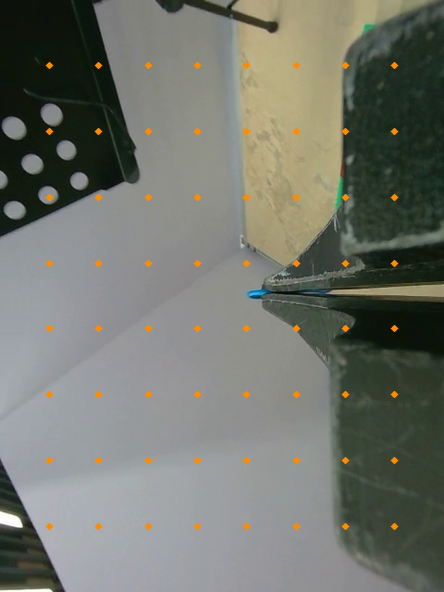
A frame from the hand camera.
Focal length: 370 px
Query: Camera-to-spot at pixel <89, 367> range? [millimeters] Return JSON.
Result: {"estimate_mm": 1034}
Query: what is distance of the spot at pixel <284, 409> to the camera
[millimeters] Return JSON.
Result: {"estimate_mm": 920}
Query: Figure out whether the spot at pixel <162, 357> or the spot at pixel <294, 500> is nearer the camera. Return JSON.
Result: {"estimate": "spot at pixel <294, 500>"}
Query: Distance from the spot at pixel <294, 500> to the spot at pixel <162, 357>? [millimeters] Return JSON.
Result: {"estimate_mm": 496}
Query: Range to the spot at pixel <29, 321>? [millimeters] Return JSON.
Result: {"estimate_mm": 862}
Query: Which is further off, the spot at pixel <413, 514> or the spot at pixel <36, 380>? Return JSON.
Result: {"estimate": "spot at pixel <36, 380>"}
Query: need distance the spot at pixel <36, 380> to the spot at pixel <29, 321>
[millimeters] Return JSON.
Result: {"estimate_mm": 216}
